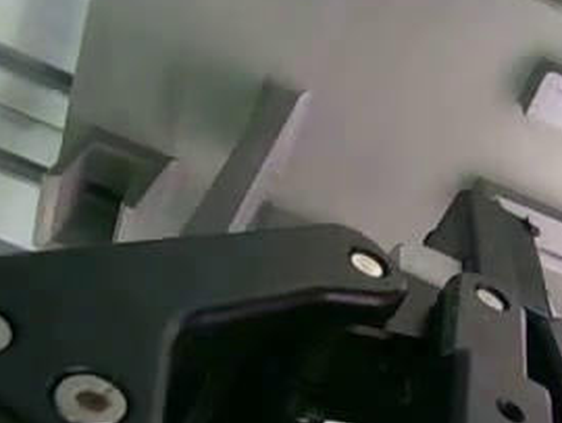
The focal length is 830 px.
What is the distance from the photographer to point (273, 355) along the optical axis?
11.1 centimetres

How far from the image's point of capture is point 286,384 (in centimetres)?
11.3

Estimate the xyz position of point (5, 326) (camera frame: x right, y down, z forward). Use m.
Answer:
(-0.025, 0.011, 0.081)

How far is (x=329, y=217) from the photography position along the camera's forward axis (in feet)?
1.00

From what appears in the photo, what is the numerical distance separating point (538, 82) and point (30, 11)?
0.17 m

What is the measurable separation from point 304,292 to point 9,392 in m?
0.04

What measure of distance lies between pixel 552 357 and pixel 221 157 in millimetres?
200

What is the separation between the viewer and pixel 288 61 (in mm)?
283

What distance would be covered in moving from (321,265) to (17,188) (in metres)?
0.25

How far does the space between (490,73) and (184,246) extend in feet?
0.62

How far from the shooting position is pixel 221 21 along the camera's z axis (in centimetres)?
28.2

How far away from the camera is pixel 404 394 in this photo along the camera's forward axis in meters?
0.11

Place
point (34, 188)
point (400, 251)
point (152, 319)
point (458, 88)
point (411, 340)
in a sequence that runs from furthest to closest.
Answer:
point (34, 188), point (458, 88), point (400, 251), point (411, 340), point (152, 319)

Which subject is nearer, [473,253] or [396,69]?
[473,253]

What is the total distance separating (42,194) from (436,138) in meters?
0.13

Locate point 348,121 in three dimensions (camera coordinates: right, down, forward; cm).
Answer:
(2.4, -3.0, 28.8)

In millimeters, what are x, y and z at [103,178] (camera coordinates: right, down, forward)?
(-60, -11, 301)

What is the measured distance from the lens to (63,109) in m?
0.32

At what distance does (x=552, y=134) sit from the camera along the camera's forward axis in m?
0.27

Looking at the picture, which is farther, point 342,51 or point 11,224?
point 11,224

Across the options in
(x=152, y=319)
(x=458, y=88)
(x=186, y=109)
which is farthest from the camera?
(x=186, y=109)

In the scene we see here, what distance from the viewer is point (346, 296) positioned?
0.11 meters

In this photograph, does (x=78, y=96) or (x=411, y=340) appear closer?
(x=411, y=340)
